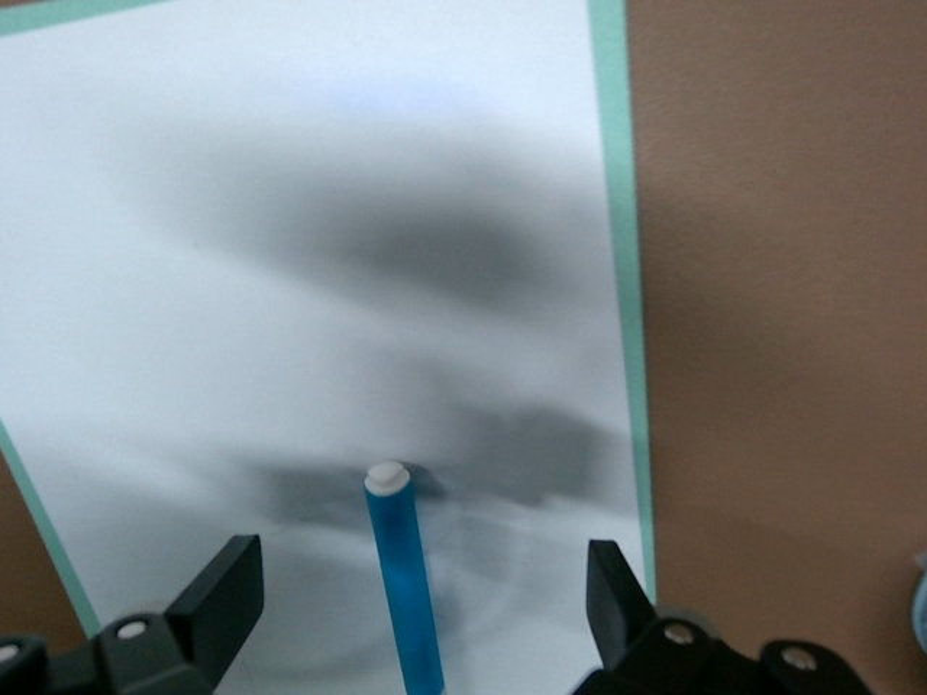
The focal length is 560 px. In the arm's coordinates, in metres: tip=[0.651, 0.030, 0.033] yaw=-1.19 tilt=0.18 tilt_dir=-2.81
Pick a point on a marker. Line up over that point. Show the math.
Marker: pixel (406, 578)
Going straight down, the gripper lands at: (436, 490)
Offset right in the image ≈ -0.011 m
Offset up in the image ≈ -0.027 m
Image right, in the arm's axes = (cos(yaw), sin(yaw)) = (cos(-1.19), sin(-1.19)) = (0.372, -0.928)
Image up, in the arm's axes = (-sin(yaw), cos(yaw)) = (0.928, 0.372)
Move = offset right · image right + offset up · image up = -0.011 · (0.372, -0.928) + (-0.027) · (0.928, 0.372) = (-0.029, 0.000) m
Target = tip + move = (0.651, 0.030) + (-0.029, 0.000) = (0.622, 0.030) m
Length of the move = √((-0.029)² + 0.000²) = 0.029 m
Lined up before the move (within 0.02 m)? 0.029 ≥ 0.02, so no
